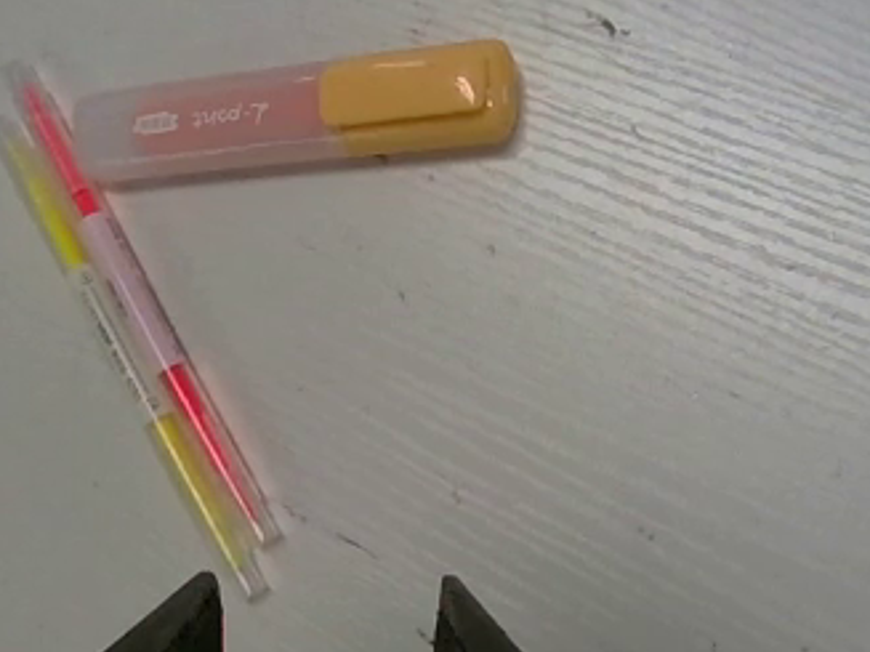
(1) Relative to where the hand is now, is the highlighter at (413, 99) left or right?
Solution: right
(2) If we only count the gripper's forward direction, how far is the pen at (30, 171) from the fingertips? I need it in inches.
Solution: about 6.7 inches
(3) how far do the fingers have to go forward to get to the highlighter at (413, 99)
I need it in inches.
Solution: about 5.5 inches
